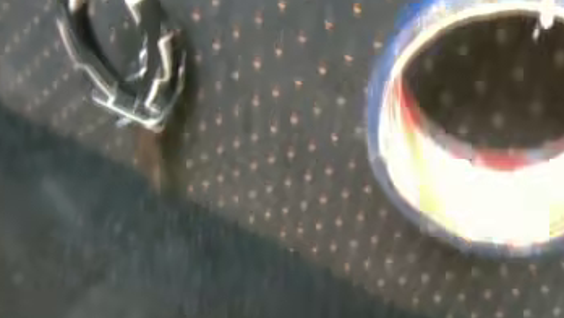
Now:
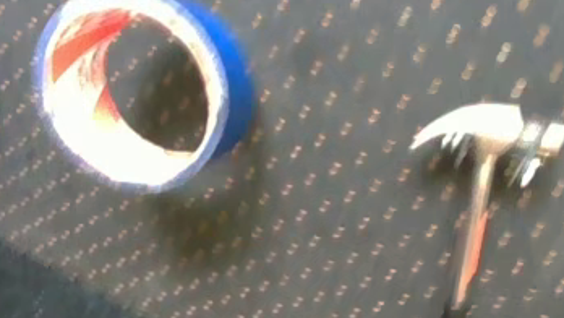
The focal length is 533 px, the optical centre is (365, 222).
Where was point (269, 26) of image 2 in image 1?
out of view
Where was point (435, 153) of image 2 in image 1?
out of view
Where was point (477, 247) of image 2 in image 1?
out of view
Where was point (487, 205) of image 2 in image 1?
out of view
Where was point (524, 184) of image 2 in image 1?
out of view
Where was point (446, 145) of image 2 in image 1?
out of view
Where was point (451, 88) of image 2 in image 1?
out of view
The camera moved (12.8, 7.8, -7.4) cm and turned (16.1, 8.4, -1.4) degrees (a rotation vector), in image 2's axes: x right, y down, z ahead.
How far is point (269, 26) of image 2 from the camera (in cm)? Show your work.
In image 1: out of view, so can't triangulate
Estimated depth ≈ 28.6 cm
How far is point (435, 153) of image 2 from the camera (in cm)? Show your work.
In image 1: out of view, so can't triangulate
Estimated depth ≈ 28.4 cm
